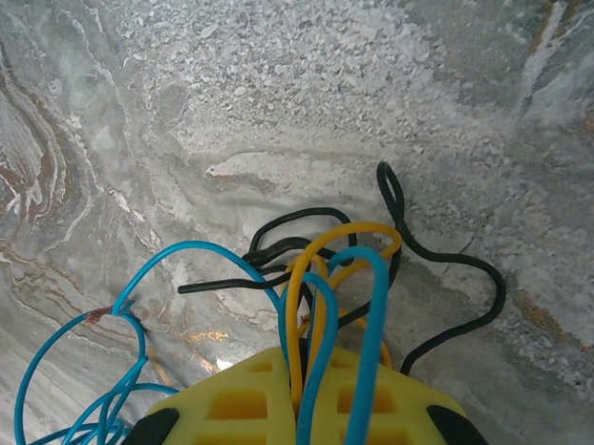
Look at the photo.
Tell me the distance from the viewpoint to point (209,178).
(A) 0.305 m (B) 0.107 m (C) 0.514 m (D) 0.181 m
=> B
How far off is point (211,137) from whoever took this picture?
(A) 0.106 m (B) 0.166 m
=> A
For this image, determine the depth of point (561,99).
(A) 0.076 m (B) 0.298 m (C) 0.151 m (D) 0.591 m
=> A
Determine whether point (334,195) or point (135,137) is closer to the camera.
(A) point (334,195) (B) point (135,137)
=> A
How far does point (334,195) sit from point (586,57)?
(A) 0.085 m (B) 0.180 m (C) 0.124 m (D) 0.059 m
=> D
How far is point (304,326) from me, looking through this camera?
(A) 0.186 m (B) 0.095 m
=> B
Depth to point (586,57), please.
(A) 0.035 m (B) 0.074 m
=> B
